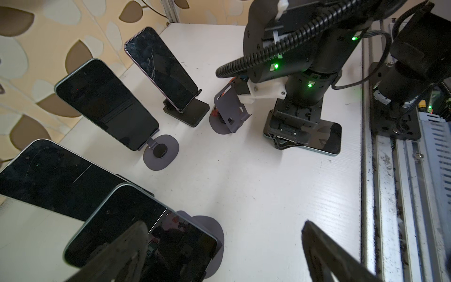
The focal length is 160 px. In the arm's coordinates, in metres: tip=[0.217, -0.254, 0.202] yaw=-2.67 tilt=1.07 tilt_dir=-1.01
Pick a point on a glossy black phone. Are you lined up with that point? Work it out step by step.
Glossy black phone: at (49, 178)
Where the gripper would land if lowered vertically: (245, 245)
Error right in the picture ~ -0.241 m
Error up in the picture ~ 0.070 m
Picture right, in the arm's axes = (cos(yaw), sin(yaw)) = (cos(-2.67), sin(-2.67)) = (-0.891, -0.454)
Picture up, in the arm's axes = (-sin(yaw), cos(yaw)) = (0.454, -0.891)
Move = error right * picture right + error up * picture up = -0.241 * (-0.891, -0.454) + 0.070 * (0.454, -0.891) = (0.247, 0.047) m
Target = tip + move = (0.217, -0.254) + (0.247, 0.047) = (0.464, -0.207) m
Distance to move = sqrt(0.247**2 + 0.047**2) = 0.251 m
Lined up (within 0.02 m)? 0.251 >= 0.02, so no
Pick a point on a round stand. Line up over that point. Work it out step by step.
Round stand: at (166, 152)
Where the gripper would land if lowered vertically: (245, 245)
Error right in the picture ~ -0.163 m
Error up in the picture ~ 0.173 m
Picture right, in the arm's axes = (cos(yaw), sin(yaw)) = (cos(-2.67), sin(-2.67)) = (-0.891, -0.454)
Picture up, in the arm's axes = (-sin(yaw), cos(yaw)) = (0.454, -0.891)
Move = error right * picture right + error up * picture up = -0.163 * (-0.891, -0.454) + 0.173 * (0.454, -0.891) = (0.224, -0.080) m
Target = tip + move = (0.217, -0.254) + (0.224, -0.080) = (0.441, -0.334) m
Distance to move = sqrt(0.224**2 + (-0.080)**2) = 0.238 m
Lined up before moving (within 0.02 m)? 0.238 >= 0.02, so no
